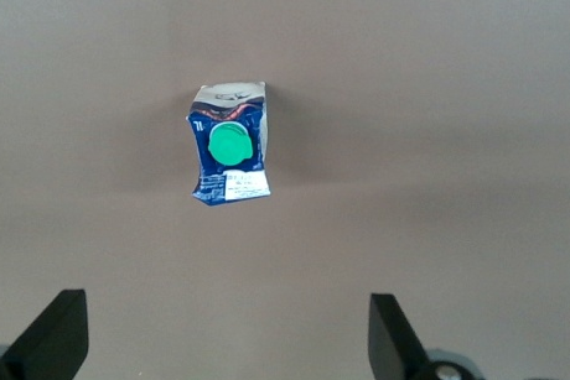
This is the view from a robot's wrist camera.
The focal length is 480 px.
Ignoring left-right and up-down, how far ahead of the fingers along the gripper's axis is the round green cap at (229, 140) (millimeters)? Roughly 217 millimeters.
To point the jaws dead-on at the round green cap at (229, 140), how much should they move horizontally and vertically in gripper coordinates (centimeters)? Left: 1.4 centimeters / up: 2.7 centimeters.
